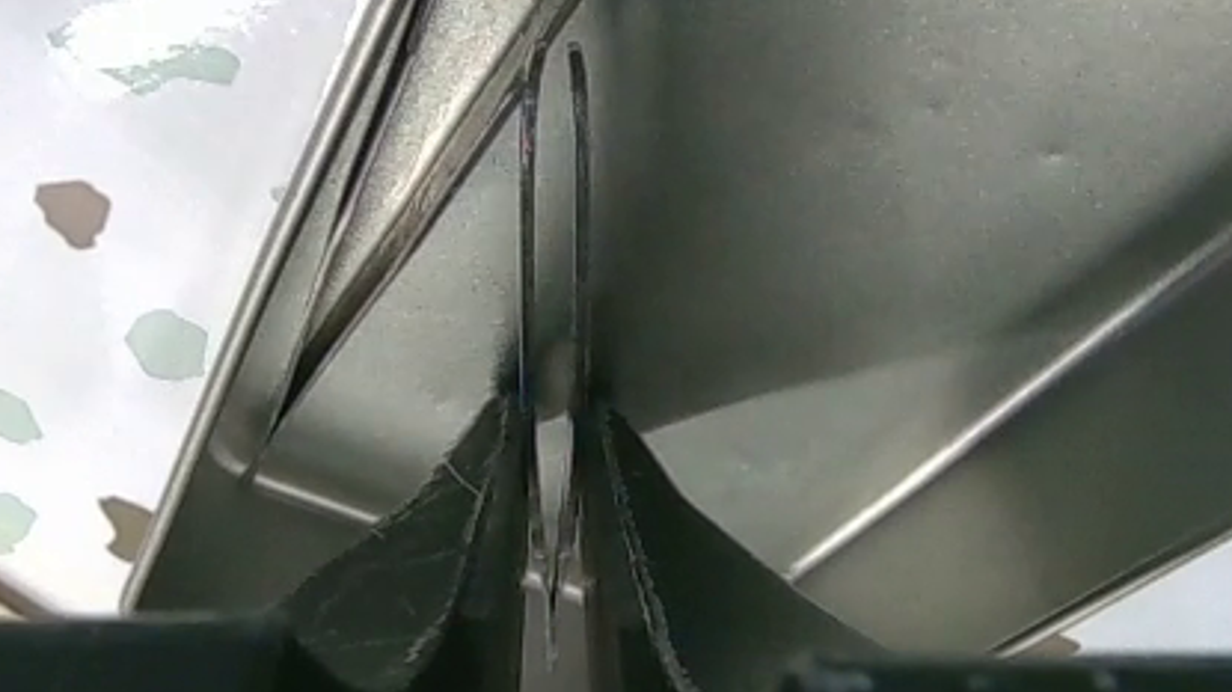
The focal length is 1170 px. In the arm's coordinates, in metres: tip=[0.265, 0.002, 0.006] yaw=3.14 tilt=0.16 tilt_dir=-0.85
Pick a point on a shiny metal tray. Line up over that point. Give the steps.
Shiny metal tray: at (1031, 34)
Spot straight below the gripper: (553, 424)
Gap right in the image: about 0.044 m
Gap up in the image: about 0.061 m
Image right, in the arm's axes = (cos(yaw), sin(yaw)) = (cos(3.14), sin(3.14)) = (-1.000, 0.002)
Image up, in the arm's axes = (-sin(yaw), cos(yaw)) = (-0.002, -1.000)
Move = gap right * image right + gap up * image up = 0.044 * (-1.000, 0.002) + 0.061 * (-0.002, -1.000) = (-0.044, -0.061) m
Target = tip + move = (0.265, 0.002) + (-0.044, -0.061) = (0.221, -0.059) m
Distance to move = sqrt((-0.044)^2 + (-0.061)^2) = 0.075 m
Lined up before moving (within 0.02 m)? 0.075 >= 0.02, so no
